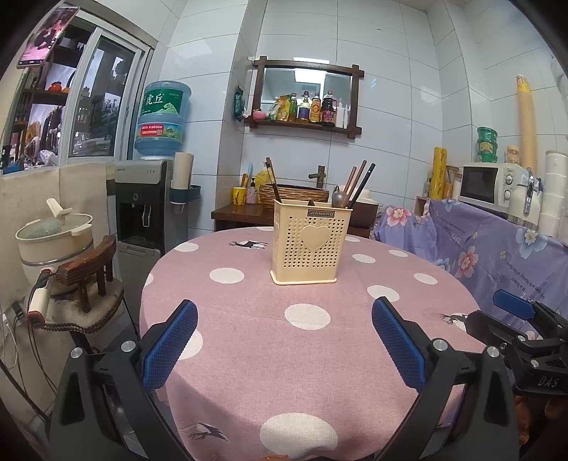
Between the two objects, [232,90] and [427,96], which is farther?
[427,96]

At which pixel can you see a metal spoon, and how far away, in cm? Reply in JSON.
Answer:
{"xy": [339, 199], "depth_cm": 43.3}

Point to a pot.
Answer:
[53, 234]

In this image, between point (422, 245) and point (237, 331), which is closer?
point (237, 331)

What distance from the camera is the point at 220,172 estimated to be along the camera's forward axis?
1101mm

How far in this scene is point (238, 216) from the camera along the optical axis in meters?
1.044

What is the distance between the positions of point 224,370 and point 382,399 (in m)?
0.176

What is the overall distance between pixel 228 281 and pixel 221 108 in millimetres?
967

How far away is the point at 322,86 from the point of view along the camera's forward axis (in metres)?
1.232

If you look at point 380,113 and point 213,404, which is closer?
point 213,404

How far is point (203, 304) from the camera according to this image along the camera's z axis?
318 mm

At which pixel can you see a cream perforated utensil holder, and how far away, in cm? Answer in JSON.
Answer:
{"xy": [311, 243], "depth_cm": 39.8}

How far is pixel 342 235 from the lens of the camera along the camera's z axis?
0.411m

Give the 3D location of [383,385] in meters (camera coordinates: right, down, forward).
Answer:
(0.113, 0.168, 0.187)

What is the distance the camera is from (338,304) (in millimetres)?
359

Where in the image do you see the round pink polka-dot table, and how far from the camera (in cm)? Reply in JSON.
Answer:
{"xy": [320, 337], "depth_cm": 27.4}

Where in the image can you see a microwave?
(490, 184)

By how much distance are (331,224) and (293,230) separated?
0.073 m

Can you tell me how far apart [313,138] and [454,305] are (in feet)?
4.225

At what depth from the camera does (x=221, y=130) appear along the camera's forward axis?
1000mm

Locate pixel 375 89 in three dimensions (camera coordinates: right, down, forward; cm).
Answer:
(64.6, -106.0, 118.6)

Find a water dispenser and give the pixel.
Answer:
(153, 199)

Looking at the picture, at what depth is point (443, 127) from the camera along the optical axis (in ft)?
3.844
